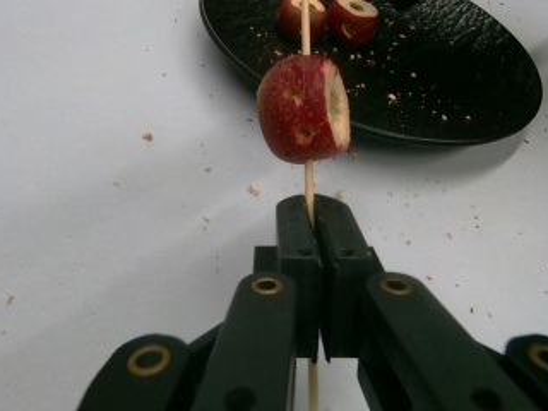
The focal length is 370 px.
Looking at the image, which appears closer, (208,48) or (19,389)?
(19,389)

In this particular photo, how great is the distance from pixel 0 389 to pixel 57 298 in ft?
0.091

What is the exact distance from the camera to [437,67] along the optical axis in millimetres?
234

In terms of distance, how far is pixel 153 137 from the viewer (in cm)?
16.8

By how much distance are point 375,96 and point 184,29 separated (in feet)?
0.400

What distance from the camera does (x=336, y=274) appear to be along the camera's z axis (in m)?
0.074

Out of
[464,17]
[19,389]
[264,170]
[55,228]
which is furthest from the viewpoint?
[464,17]

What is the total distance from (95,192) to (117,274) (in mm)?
38

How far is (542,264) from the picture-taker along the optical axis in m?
0.164

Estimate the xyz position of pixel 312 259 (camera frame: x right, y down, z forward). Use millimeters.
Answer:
(8, 11, 77)

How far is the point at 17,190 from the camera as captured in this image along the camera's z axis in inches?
5.50

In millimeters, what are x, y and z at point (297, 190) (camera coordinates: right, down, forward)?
(10, -6, 165)

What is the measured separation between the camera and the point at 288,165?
0.173m

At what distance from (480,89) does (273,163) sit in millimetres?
141

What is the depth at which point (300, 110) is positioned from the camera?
0.082m

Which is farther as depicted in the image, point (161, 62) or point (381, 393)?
point (161, 62)

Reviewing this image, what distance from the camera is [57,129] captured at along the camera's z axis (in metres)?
0.161
